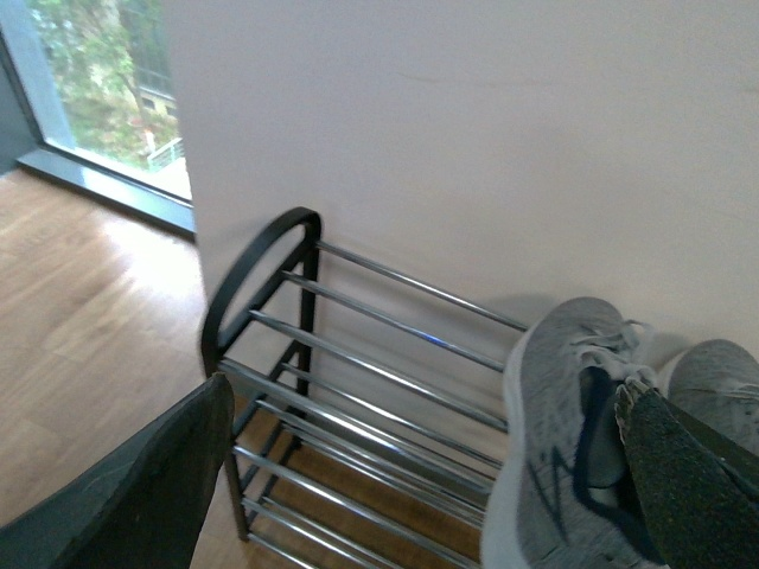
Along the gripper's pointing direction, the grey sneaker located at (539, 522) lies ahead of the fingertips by 8.2 centimeters.
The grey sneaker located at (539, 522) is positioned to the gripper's right.
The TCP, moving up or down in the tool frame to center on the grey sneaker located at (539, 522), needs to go 16.9 centimeters down.
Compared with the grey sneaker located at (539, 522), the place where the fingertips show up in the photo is higher.
